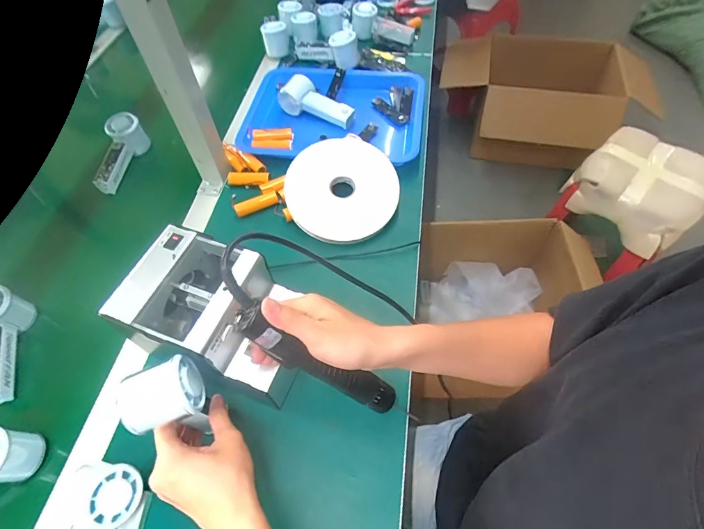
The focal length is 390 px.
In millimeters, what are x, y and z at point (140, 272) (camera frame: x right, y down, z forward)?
(-226, 9, 413)

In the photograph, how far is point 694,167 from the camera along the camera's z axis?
1.055 meters

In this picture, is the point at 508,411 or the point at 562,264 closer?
the point at 508,411

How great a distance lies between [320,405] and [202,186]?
43.9 cm

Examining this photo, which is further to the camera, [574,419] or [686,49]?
[686,49]

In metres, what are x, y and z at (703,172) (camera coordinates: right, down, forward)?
(0.951, -0.247, 1.044)

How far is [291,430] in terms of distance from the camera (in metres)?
0.455

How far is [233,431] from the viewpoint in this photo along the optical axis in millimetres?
392

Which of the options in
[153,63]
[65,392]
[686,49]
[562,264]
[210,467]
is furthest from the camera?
[686,49]

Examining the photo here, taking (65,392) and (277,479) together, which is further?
(65,392)

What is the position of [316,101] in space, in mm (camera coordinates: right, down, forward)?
(-68, -309, 734)

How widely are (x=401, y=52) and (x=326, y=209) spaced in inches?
19.96

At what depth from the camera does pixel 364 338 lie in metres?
0.362

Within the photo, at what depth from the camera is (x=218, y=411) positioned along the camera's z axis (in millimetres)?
418

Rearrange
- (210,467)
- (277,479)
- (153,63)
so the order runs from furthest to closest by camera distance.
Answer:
(153,63) → (277,479) → (210,467)

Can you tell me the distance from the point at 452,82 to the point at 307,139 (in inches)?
39.08

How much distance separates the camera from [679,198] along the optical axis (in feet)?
3.323

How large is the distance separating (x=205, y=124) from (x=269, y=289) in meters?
0.306

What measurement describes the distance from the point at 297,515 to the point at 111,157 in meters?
0.655

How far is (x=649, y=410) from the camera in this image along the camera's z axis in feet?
0.723

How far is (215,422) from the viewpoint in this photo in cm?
40.5

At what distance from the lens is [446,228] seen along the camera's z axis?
3.719ft

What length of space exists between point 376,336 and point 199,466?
0.657 ft
